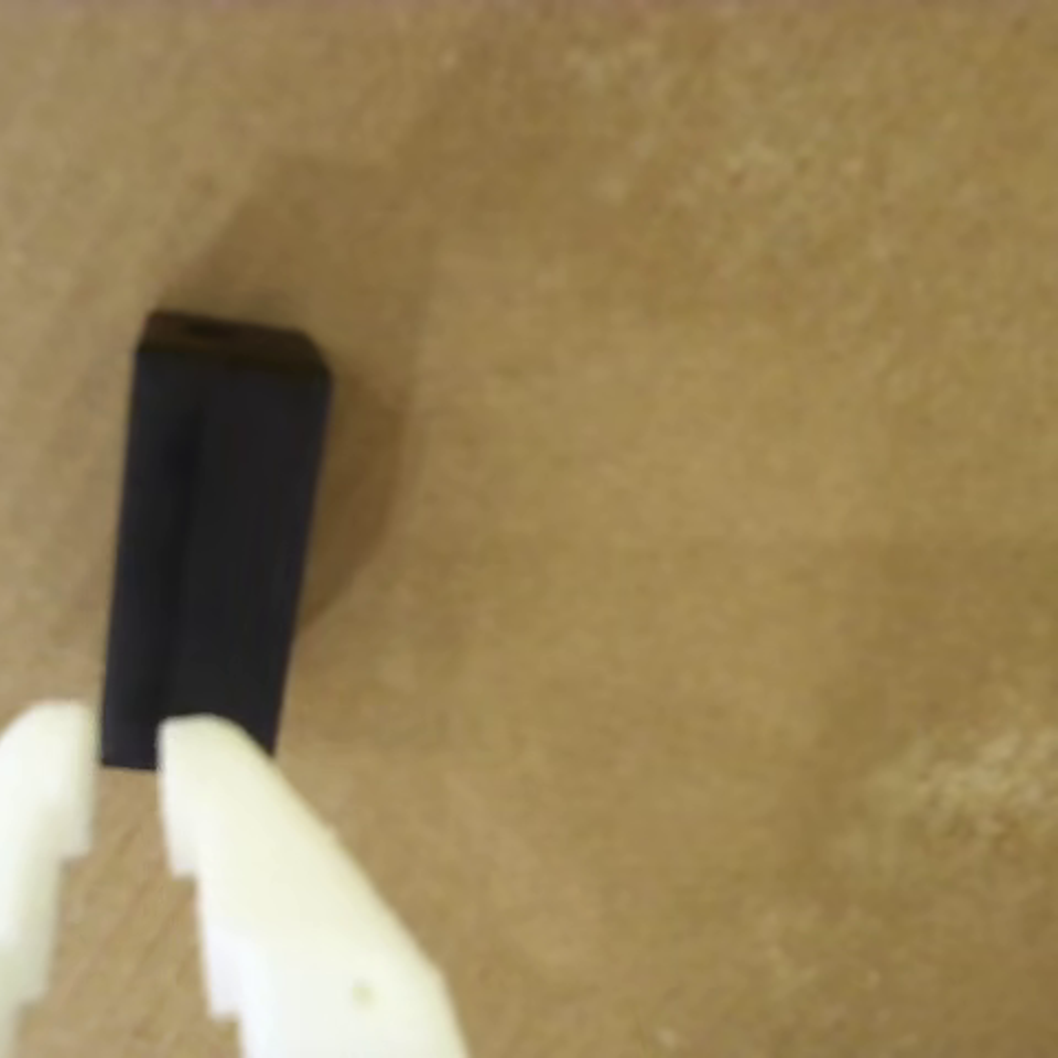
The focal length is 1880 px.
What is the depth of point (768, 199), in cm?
14.1
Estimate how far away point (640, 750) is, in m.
0.156
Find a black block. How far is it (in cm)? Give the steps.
Position in the image: (228, 419)
Endpoints: (119, 536), (302, 561)
Size in pixels = sqrt((302 - 119)^2 + (561 - 536)^2) = 185 px
Actual size ≈ 1.3 cm
Depth = focal length * actual size / size in pixels = 1880 * 1.3 / 185 = 13.2 cm
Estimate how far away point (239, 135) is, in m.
0.136
